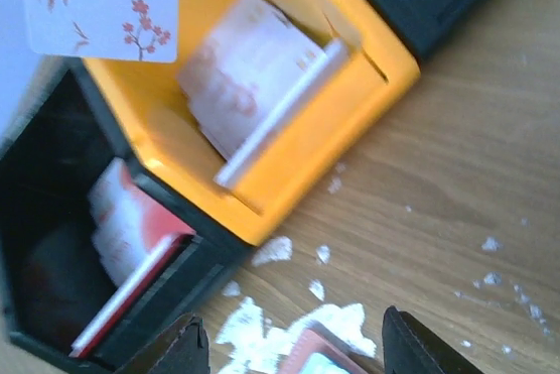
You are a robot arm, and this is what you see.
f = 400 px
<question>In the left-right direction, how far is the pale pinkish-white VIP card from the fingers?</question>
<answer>71 mm left</answer>
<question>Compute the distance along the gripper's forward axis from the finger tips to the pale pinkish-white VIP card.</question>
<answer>94 mm</answer>
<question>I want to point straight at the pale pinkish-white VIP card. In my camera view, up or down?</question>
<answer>up</answer>
